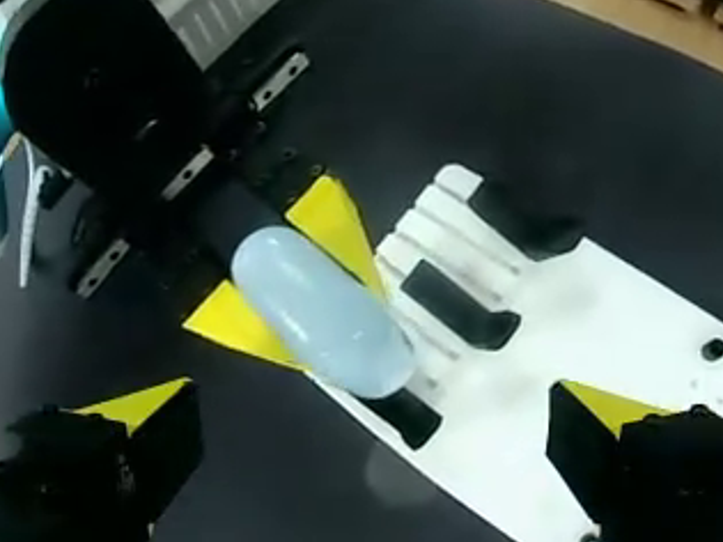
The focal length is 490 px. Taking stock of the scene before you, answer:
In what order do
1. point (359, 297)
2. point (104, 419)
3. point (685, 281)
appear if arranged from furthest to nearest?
point (685, 281) → point (359, 297) → point (104, 419)

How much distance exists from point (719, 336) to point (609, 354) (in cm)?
6.8

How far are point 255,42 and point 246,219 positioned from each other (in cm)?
32.2

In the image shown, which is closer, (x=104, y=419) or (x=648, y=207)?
(x=104, y=419)

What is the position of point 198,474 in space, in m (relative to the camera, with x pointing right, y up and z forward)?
(-0.103, -0.130, 0.277)

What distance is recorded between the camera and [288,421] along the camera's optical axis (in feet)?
0.90

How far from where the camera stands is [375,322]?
11.6 centimetres

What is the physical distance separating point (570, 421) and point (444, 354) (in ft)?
0.53

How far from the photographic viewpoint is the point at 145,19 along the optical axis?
15.0 centimetres

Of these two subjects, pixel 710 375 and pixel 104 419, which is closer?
pixel 104 419

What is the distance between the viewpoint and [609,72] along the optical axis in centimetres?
29.7

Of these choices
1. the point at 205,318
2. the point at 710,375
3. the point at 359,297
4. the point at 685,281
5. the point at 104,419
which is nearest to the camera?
the point at 104,419

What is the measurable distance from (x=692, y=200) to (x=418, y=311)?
0.18m

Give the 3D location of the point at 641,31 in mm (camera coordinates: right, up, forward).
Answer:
(844, 710, 1157)

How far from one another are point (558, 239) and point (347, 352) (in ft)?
0.52

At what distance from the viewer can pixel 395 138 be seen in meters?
0.32

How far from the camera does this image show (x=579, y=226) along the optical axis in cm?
22.5

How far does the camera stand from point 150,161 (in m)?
0.18

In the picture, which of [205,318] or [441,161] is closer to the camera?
[205,318]

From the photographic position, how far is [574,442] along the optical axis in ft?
0.31

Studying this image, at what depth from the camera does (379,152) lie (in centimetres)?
32.4

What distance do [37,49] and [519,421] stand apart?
26.8cm

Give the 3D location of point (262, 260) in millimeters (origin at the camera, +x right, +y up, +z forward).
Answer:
(-24, 2, 118)
